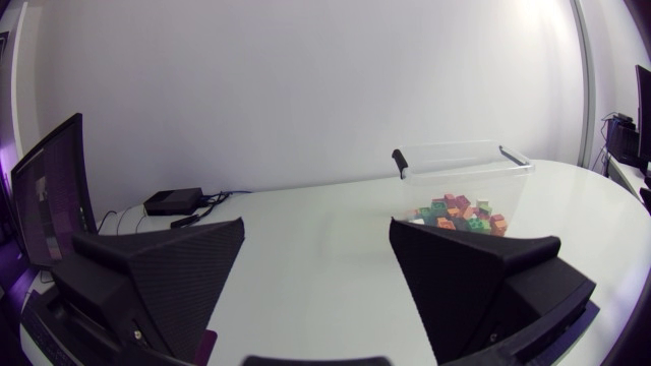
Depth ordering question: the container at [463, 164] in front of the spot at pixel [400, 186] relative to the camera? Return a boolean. True
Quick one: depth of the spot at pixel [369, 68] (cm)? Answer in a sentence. The z-distance from the camera to the spot at pixel [369, 68] is 67.3 centimetres.
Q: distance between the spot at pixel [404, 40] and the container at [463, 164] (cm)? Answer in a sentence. As the crow flies, the spot at pixel [404, 40] to the container at [463, 164] is 43.8 centimetres.
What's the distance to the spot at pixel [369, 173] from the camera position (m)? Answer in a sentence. In this image, the depth of the spot at pixel [369, 173] is roughly 0.795 metres.
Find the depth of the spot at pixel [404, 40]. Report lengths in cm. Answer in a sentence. The distance between the lens and the spot at pixel [404, 40] is 63.0 centimetres.
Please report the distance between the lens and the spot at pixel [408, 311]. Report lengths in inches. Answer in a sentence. Looking through the camera, the spot at pixel [408, 311] is about 11.3 inches away.
